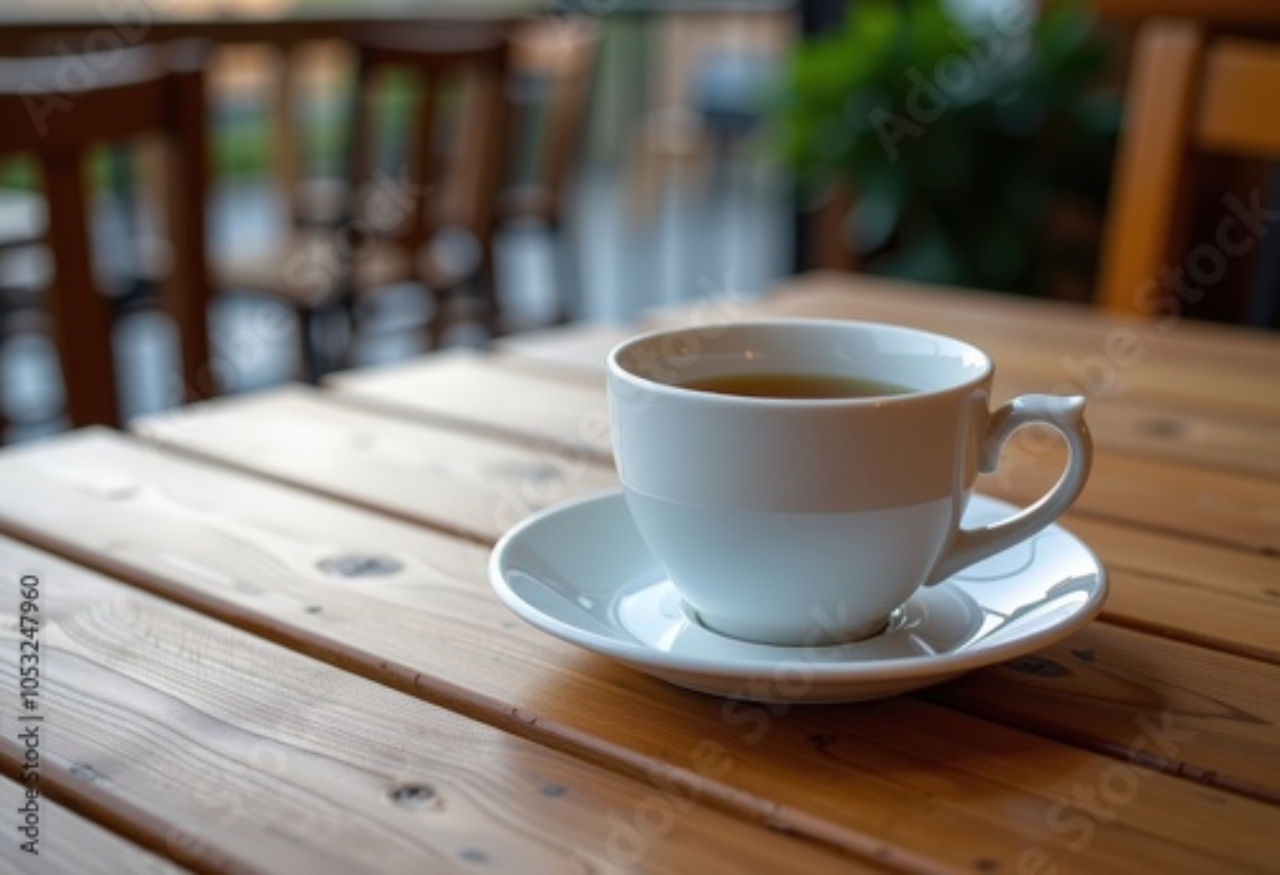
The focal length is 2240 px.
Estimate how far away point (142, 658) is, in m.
0.55
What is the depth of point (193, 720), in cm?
51.8
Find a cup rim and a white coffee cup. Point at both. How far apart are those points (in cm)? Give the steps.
Cup rim: at (792, 400), depth ~ 52.2 cm
White coffee cup: at (820, 469), depth ~ 51.6 cm
Difference across the image ~ 1.7 cm
Depth difference = 52.2 - 51.6 = 0.6 cm
Total distance = sqrt(difference across the image**2 + depth difference**2) = sqrt(1.7**2 + 0.6**2) = 1.8 cm
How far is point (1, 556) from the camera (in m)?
0.63
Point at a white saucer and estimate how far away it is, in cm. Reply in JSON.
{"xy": [664, 640], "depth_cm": 54.8}
